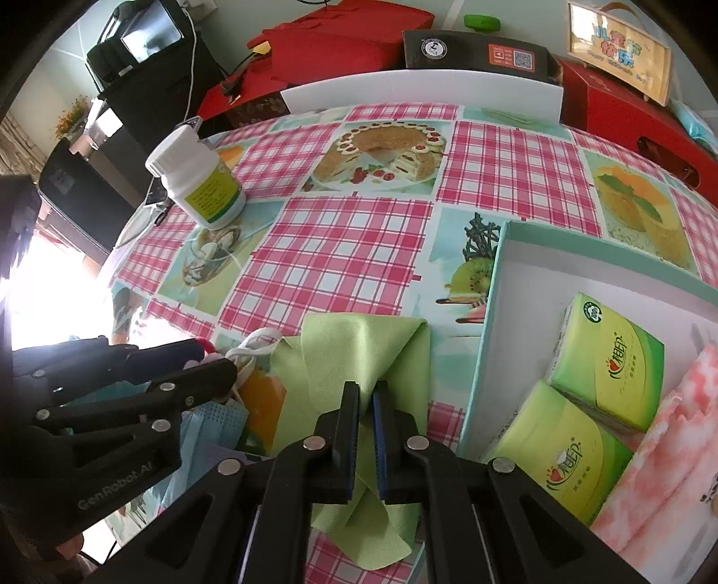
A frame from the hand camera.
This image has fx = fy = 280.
Point (421, 341) is how far from the camera?
about 13.0 cm

When you look at this picture and think about how far things are from the camera, which would you say is nearer, point (465, 355) or point (465, 215)?
point (465, 355)

How far is it from point (195, 305) over to point (441, 261)?
about 18.7 cm

How far is point (441, 261) from where the picture was taken?
about 15.2 cm

Is point (441, 219) at a shallower depth than point (195, 305)?
yes

Range to point (376, 510)?
about 10.3 cm

How far is it from point (421, 341) over to point (441, 219)?
about 8.4 cm

